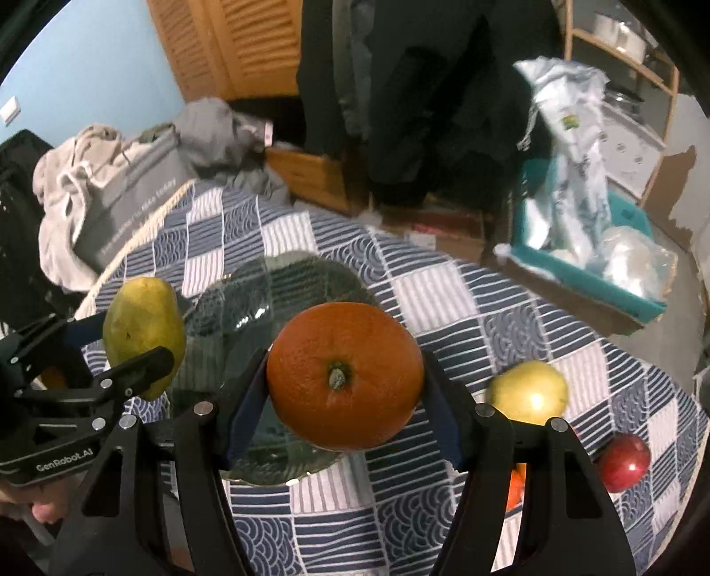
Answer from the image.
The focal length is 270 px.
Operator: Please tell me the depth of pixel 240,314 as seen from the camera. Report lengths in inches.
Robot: 12.6 inches.
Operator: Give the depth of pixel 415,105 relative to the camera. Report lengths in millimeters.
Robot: 363 millimeters.
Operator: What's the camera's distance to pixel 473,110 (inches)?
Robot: 15.2 inches.
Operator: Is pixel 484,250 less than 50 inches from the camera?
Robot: Yes.
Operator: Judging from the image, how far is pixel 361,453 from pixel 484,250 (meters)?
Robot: 0.538 meters.
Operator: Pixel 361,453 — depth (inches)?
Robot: 8.1 inches.
